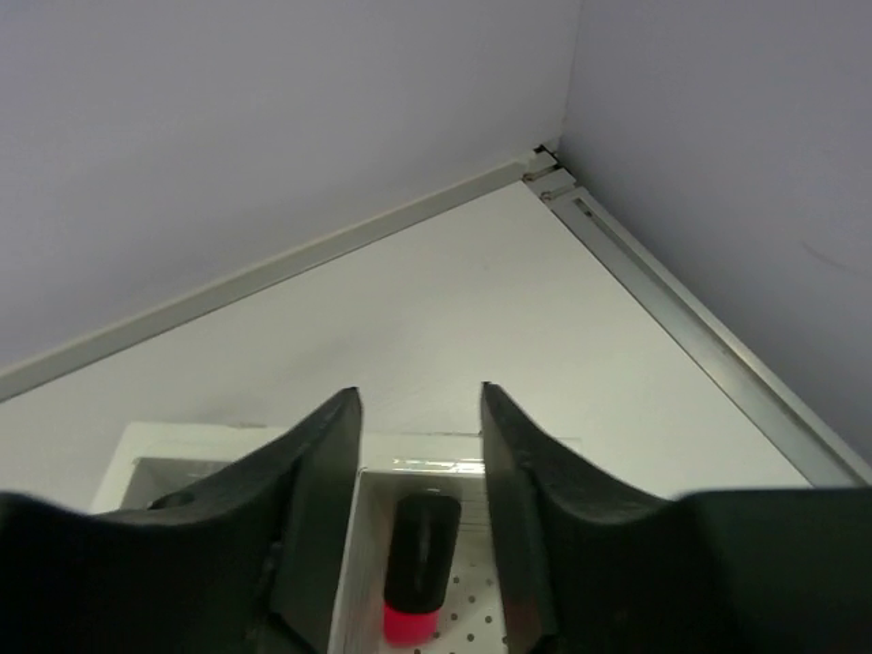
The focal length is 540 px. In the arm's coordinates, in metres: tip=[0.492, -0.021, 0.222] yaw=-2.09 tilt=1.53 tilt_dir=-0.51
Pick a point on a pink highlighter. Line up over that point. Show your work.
Pink highlighter: at (428, 517)
Where the gripper would land: (441, 494)
Offset right in the picture: about -0.005 m
Offset up in the picture: about -0.007 m
Picture right, in the arm's axes = (cos(yaw), sin(yaw)) = (cos(-2.09), sin(-2.09)) = (-0.496, -0.868)
Picture up, in the arm's axes = (-sin(yaw), cos(yaw)) = (0.868, -0.496)
Move = offset right * picture right + offset up * picture up = -0.005 * (-0.496, -0.868) + (-0.007) * (0.868, -0.496) = (-0.004, 0.008) m
Goal = tip + move = (0.492, -0.021) + (-0.004, 0.008) = (0.488, -0.013) m
Distance to move = sqrt((-0.004)^2 + 0.008^2) = 0.009 m
Lined up before the move (within 0.02 m)? 0.009 < 0.02, so yes
